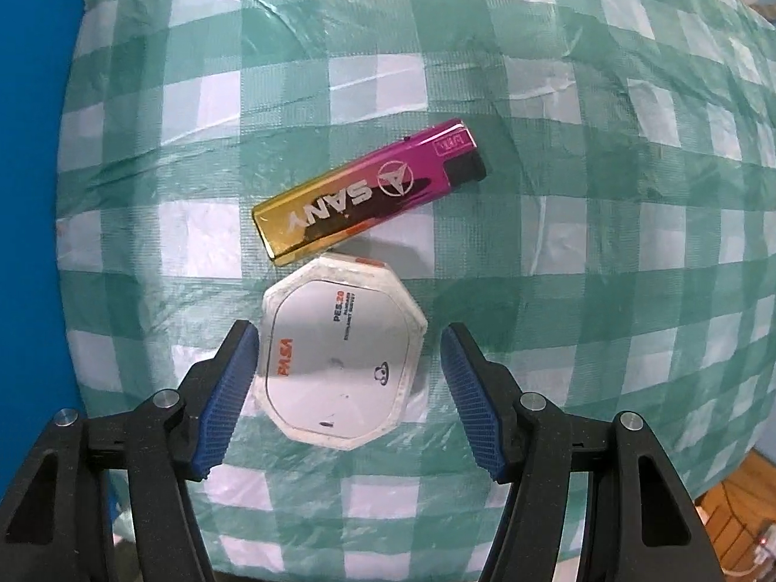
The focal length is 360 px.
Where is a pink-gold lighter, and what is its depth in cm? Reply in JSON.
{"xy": [351, 198], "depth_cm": 11.6}
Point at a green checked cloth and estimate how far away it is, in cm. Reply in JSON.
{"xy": [626, 256], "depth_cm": 12.2}
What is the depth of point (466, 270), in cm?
12.7
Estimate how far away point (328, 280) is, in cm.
10.9
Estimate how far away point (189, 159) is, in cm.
13.1
